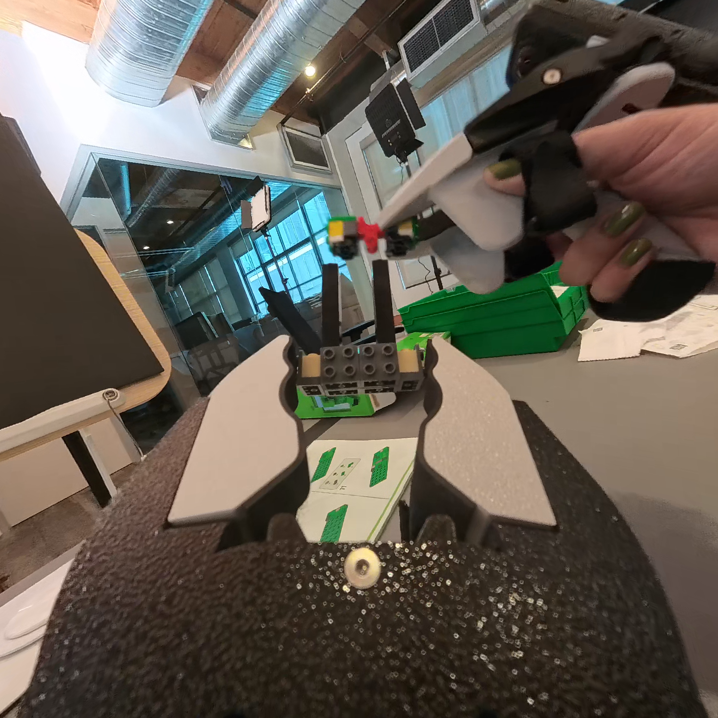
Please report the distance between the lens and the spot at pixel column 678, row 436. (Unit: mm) 233 mm.
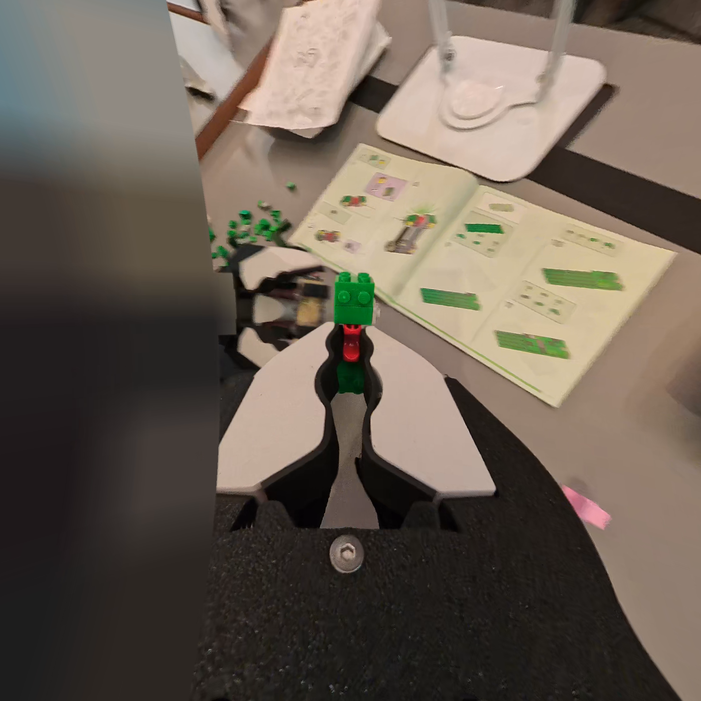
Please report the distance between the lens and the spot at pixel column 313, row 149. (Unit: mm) 458 mm.
